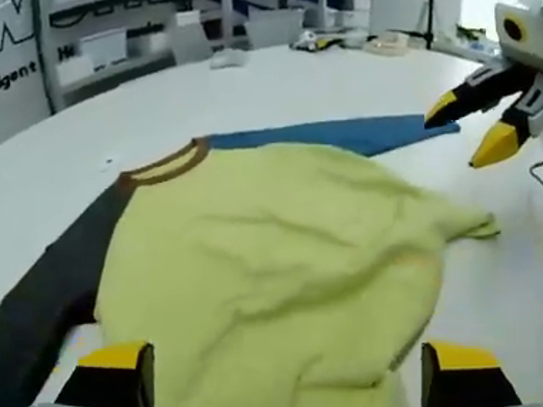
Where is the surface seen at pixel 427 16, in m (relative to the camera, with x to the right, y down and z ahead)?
(1.094, -1.365, 1.668)

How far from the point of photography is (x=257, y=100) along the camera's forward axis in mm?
609

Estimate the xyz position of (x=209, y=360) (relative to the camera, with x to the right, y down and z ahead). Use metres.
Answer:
(-0.042, 0.101, 0.175)

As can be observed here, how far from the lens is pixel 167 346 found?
183mm

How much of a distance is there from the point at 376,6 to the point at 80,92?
471.6 cm

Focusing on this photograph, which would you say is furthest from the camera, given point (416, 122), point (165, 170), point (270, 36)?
point (270, 36)

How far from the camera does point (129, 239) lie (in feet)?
0.903

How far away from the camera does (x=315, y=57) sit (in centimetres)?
106.7

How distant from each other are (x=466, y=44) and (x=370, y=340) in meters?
3.846

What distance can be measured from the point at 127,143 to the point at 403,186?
436 millimetres

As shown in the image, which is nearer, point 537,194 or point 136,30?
point 537,194

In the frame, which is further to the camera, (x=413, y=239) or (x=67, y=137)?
(x=67, y=137)

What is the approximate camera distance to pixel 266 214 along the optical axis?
294mm

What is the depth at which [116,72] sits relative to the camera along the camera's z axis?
1.806 meters

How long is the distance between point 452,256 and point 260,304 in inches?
6.93

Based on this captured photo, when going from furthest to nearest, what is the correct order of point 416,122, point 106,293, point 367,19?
1. point 367,19
2. point 416,122
3. point 106,293

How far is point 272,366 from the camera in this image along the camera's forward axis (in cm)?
17.1

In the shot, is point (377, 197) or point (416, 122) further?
point (416, 122)

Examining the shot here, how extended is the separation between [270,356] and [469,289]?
171 millimetres

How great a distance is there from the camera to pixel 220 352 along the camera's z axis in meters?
0.180

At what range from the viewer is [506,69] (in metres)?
0.216

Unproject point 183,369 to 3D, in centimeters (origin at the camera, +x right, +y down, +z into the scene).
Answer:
(-5.9, 10.6, 17.0)

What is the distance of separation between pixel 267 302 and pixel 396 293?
3.81 inches
